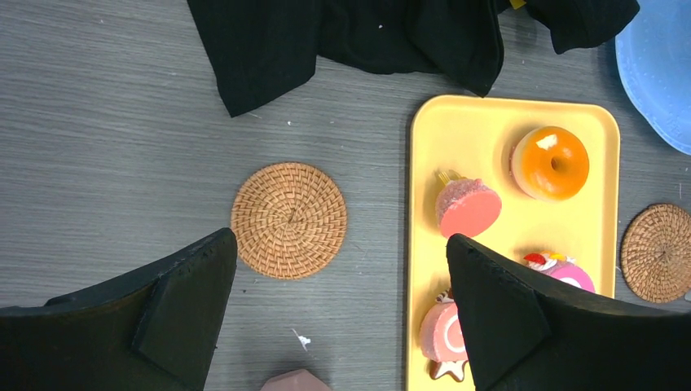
Prompt: To centre the orange donut by extending the frame, which side should I extend, left or right?
Response: right

Prompt: Which half of the frame is the better place to drop a tool that must not touch the orange donut, left or right?
Response: left

